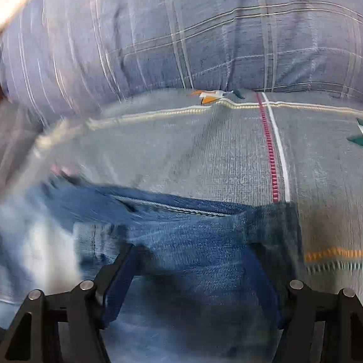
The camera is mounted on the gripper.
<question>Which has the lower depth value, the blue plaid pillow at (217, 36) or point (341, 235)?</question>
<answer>point (341, 235)</answer>
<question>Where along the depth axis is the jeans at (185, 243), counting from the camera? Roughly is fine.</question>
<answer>0.12 metres</answer>
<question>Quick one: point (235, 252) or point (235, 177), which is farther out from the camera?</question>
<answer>point (235, 177)</answer>
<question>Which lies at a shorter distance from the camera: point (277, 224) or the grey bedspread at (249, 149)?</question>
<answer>point (277, 224)</answer>
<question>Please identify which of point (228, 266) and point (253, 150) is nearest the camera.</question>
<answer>point (228, 266)</answer>
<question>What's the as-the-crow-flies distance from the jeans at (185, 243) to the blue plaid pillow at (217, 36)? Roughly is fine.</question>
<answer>0.30 metres</answer>
